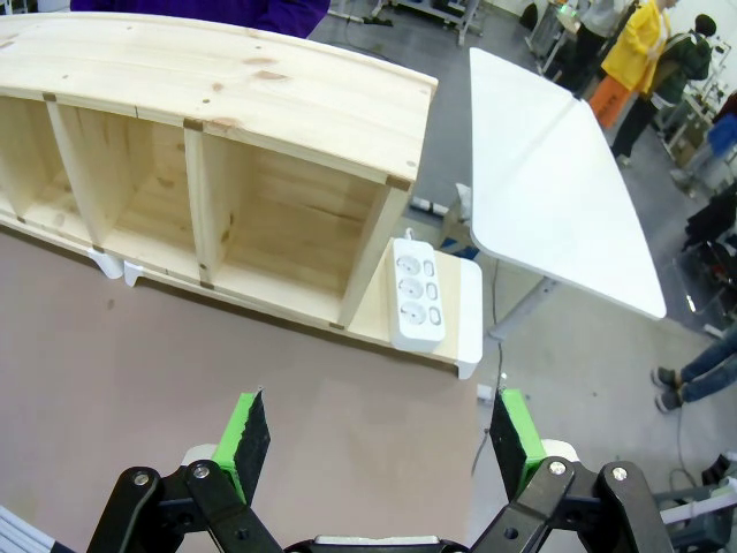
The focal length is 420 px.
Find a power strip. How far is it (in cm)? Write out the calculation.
Pixel: (417, 292)
Edges: (390, 295), (440, 294)
Size in pixels = sqrt((440 - 390)^2 + (295 - 294)^2) = 50 px
Real size: about 7.5 cm
Depth = focal length * real size / size in pixels = 420 * 7.5 / 50 = 63.0 cm
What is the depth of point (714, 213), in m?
2.267
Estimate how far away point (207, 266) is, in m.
0.512
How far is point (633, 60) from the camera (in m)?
2.393
